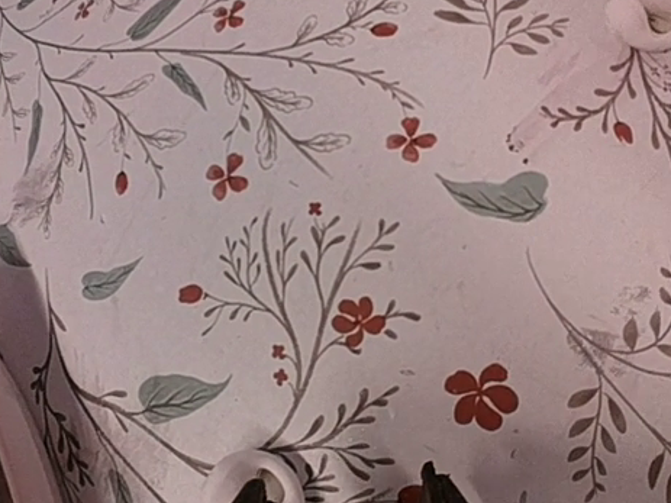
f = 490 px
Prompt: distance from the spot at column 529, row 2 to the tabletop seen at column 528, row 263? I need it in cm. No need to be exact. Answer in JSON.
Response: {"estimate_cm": 8}

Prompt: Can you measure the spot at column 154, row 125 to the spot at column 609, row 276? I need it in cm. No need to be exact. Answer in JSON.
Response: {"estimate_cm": 15}

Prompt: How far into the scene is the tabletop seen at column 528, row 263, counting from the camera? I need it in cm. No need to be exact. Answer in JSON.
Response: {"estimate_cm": 11}

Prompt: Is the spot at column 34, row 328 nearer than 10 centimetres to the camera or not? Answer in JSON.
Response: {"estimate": false}

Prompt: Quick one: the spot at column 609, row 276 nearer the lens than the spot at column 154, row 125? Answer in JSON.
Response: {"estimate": true}

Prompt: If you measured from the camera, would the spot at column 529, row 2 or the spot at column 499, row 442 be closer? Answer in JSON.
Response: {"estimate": "spot at column 499, row 442"}

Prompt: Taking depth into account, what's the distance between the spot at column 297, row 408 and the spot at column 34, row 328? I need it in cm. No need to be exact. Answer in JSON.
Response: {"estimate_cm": 11}

